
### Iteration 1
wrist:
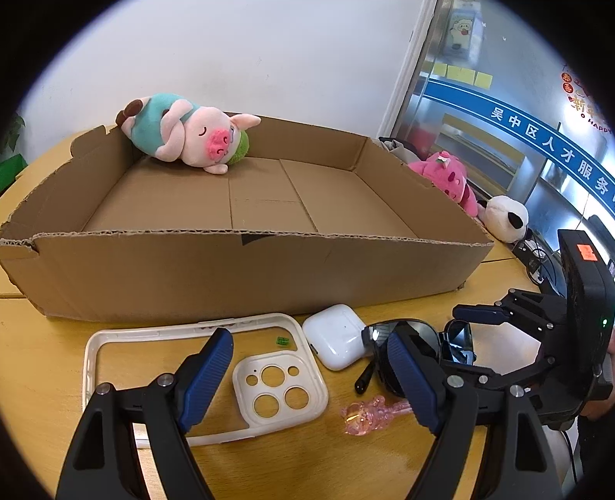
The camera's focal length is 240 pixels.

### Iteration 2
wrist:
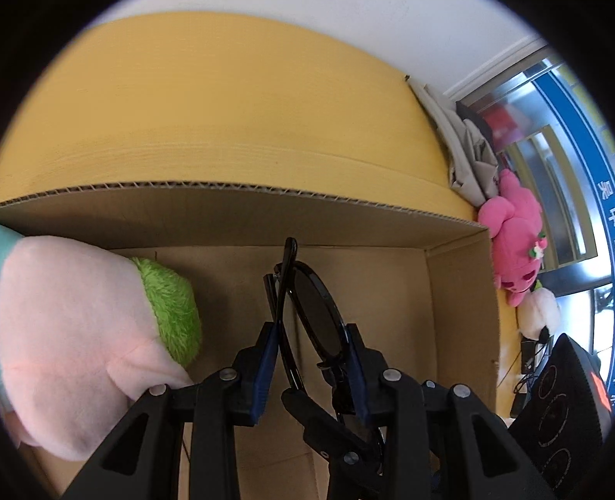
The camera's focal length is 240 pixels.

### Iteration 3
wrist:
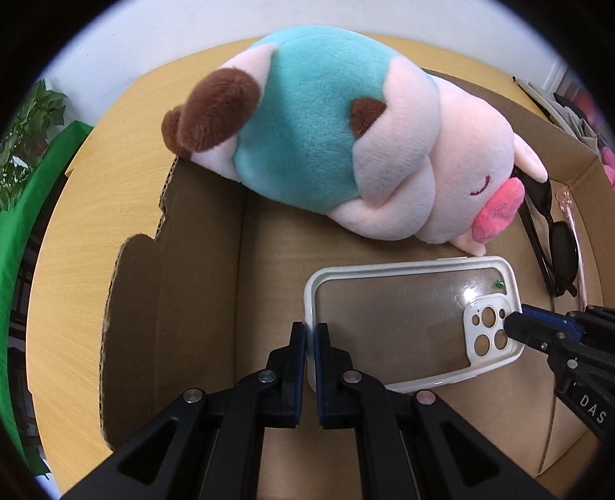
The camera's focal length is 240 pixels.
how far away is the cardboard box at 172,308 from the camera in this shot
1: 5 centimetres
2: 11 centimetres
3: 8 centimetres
3
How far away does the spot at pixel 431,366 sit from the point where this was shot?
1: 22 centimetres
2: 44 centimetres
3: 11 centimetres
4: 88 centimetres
3
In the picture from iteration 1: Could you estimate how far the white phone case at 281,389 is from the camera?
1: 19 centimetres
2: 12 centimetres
2
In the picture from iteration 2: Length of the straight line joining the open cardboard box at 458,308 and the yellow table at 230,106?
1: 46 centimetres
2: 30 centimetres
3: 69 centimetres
2
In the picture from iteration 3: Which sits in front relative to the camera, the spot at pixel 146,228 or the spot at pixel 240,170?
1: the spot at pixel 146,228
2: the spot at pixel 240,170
2
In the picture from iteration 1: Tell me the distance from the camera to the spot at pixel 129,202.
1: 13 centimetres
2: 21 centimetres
2
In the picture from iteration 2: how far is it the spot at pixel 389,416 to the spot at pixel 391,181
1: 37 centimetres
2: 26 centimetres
2
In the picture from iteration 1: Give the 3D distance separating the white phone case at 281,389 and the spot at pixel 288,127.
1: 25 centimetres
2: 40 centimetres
2
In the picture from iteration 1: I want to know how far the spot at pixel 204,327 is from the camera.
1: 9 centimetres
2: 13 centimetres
2
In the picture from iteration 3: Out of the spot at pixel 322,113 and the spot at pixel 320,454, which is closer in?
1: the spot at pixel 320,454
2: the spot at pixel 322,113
2
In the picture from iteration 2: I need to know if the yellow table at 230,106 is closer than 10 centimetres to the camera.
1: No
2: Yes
1
